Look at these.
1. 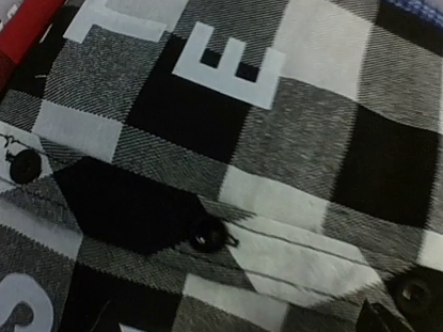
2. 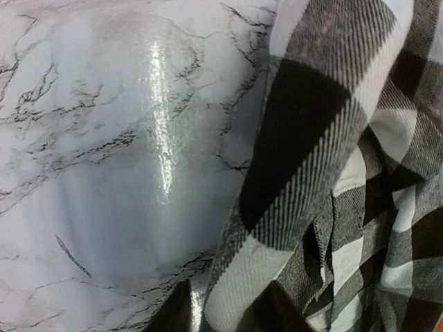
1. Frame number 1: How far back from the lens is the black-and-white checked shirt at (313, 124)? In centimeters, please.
Around 12.2cm.
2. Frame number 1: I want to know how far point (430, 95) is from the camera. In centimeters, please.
12.7cm or so.
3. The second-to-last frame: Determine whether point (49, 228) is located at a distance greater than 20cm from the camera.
Nope
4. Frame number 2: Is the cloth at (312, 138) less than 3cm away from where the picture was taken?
Nope
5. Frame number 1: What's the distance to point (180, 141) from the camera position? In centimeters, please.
About 11.6cm from the camera.
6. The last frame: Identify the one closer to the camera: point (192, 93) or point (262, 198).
point (262, 198)
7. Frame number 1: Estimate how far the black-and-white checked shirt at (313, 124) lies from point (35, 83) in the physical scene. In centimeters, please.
Estimated: 10.2cm.
